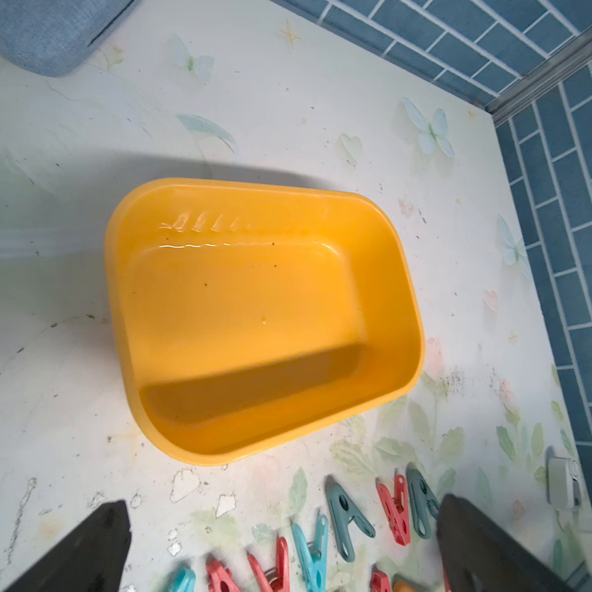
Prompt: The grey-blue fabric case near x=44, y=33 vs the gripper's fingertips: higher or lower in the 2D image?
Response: higher

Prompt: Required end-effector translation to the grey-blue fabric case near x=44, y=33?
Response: left: 15.6 cm, then up: 14.4 cm, then forward: 21.0 cm

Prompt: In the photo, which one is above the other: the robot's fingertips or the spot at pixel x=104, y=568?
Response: the robot's fingertips

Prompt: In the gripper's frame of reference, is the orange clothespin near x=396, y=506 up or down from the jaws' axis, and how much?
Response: down: 21.4 cm

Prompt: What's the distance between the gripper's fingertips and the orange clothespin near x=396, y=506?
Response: 28.2 cm

